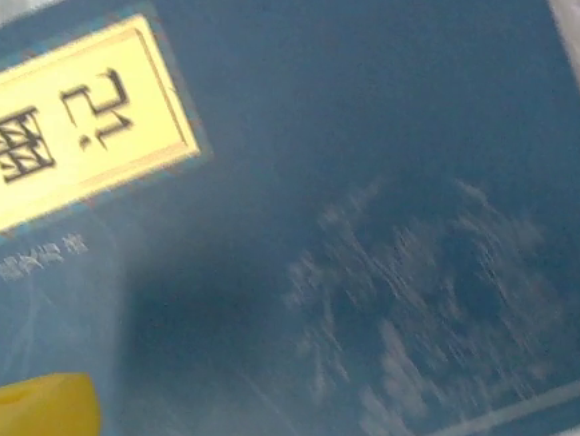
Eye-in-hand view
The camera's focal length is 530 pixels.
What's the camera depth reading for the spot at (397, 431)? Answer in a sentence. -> The depth of the spot at (397, 431) is 4.5 in.
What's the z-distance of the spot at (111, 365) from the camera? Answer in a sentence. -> The camera is separated from the spot at (111, 365) by 4.7 in.
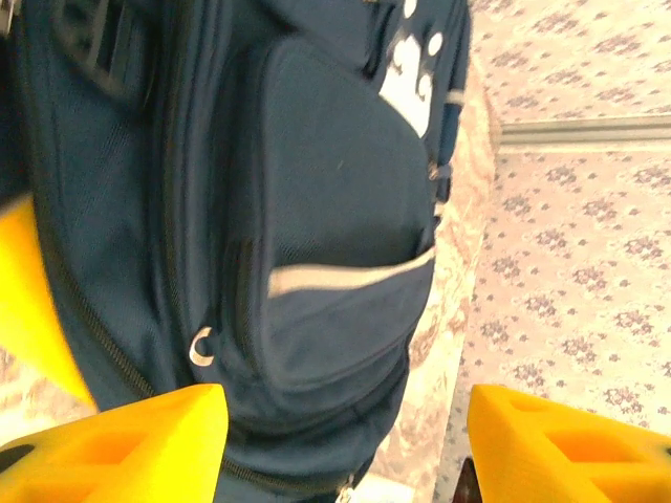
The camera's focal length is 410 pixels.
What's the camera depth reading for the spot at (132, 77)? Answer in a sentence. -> The depth of the spot at (132, 77) is 5.6 in.
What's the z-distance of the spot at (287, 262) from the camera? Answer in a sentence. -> The camera is separated from the spot at (287, 262) by 6.8 in.
